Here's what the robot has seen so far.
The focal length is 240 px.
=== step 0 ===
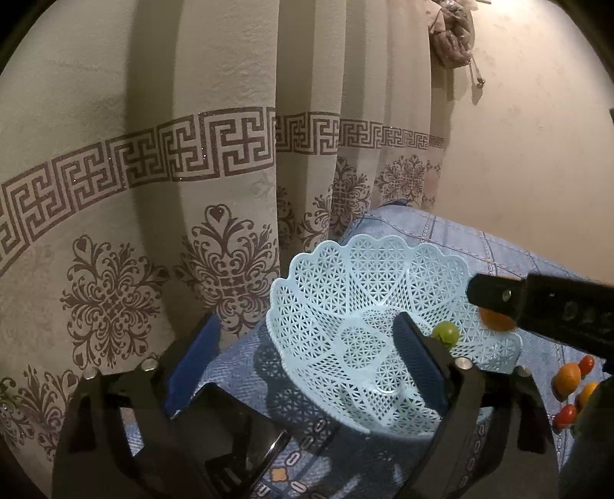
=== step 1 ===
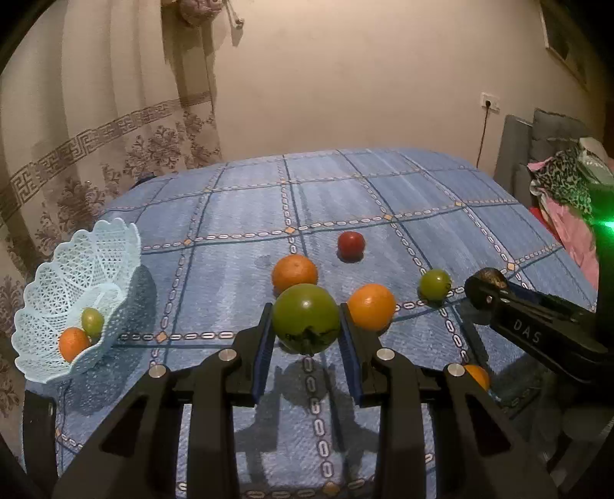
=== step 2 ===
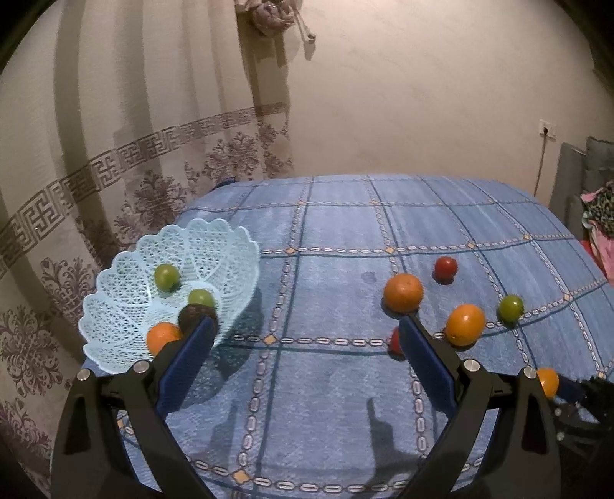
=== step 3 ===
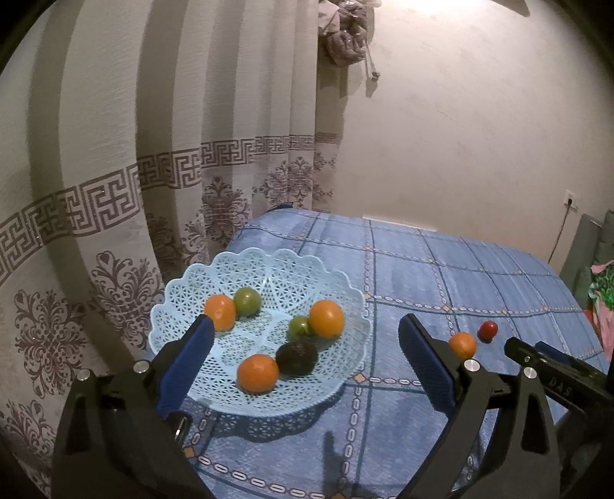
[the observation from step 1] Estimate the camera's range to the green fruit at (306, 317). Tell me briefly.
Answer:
I'd say 97 millimeters.
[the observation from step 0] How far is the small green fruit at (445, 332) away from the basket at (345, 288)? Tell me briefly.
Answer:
They're about 113 millimeters apart.
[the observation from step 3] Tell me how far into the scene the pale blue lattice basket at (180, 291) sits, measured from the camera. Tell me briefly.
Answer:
About 242 millimeters from the camera.
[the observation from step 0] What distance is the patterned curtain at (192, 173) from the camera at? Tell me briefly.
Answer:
153 millimeters from the camera.
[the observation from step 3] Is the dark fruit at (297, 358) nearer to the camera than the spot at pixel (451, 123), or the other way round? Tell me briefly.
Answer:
It looks like the dark fruit at (297, 358) is nearer.
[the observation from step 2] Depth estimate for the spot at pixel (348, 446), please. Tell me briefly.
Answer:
I'd estimate 123 millimeters.
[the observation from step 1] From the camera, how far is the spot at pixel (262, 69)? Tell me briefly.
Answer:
812 millimeters from the camera.
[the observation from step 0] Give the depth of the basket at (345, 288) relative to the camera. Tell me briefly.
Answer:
It's 244 millimeters away.
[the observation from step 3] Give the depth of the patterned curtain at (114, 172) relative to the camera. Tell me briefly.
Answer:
That's 153 millimeters.
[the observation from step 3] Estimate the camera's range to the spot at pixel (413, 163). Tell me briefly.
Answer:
Roughly 1006 millimeters.
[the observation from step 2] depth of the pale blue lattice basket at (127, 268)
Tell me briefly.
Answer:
246 millimeters or so.
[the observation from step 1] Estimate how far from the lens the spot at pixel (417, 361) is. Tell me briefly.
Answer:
Depth: 153 millimeters.
